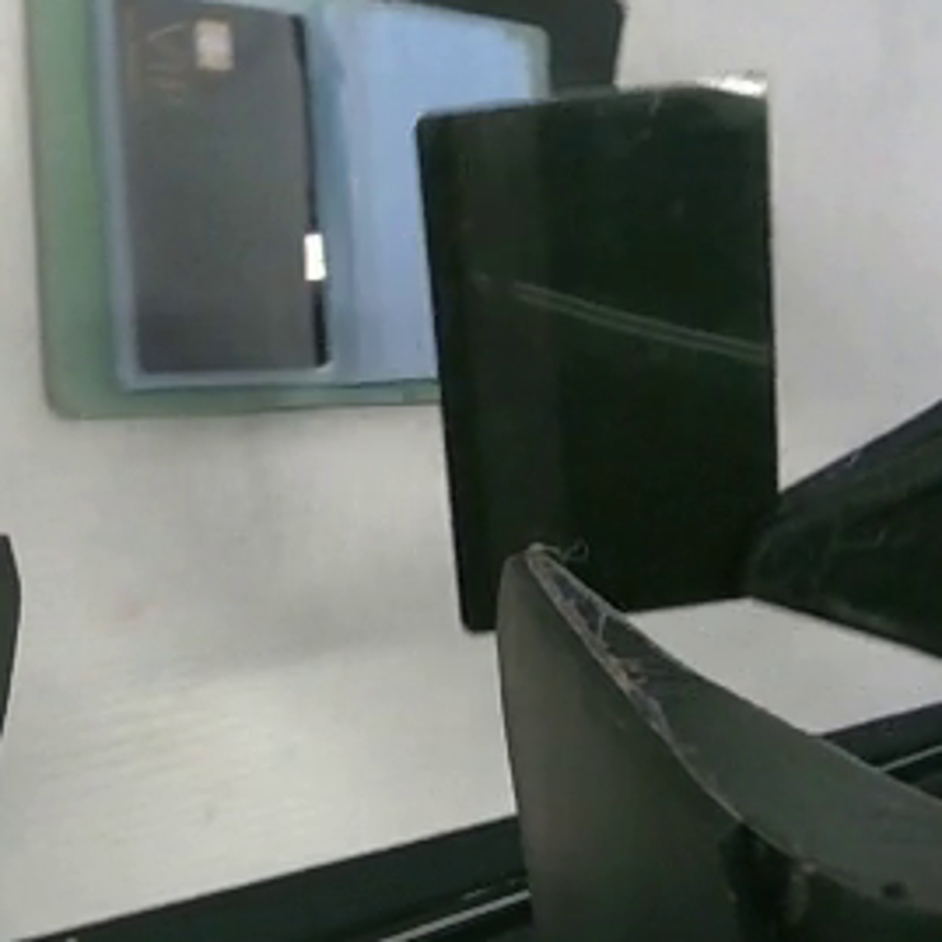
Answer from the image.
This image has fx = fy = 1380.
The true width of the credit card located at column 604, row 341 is 2.0 in.
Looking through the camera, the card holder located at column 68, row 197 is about 11.7 in away.
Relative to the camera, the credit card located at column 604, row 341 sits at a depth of 8.2 in.
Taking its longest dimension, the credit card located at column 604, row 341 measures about 3.1 in.
